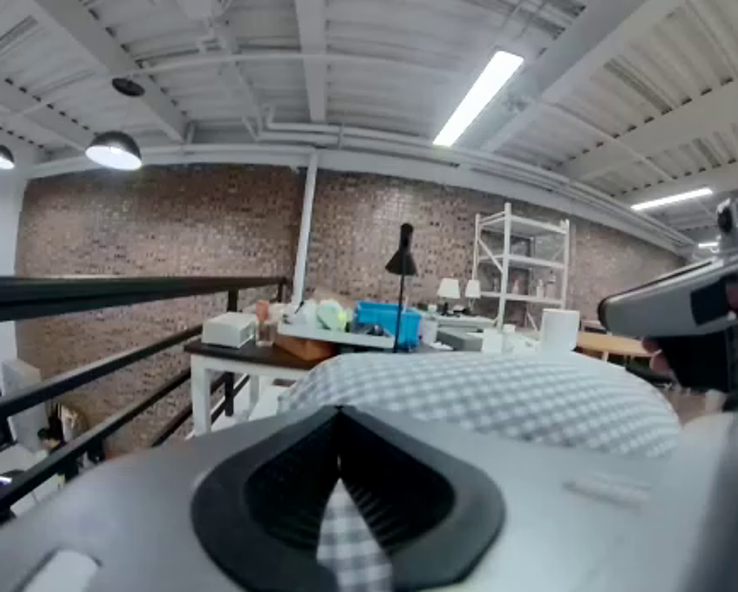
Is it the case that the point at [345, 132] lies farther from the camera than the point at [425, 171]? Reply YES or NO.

NO

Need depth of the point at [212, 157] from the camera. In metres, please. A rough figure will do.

2.7 meters

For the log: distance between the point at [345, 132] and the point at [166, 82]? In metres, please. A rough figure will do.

2.2 meters

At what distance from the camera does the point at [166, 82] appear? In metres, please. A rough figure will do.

1.8 meters

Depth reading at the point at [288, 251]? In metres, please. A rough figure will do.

3.0 meters

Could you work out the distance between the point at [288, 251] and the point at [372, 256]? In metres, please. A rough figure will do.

1.0 meters

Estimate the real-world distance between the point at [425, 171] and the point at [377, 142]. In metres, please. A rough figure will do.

0.8 meters

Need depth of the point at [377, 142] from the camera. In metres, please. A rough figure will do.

2.6 meters

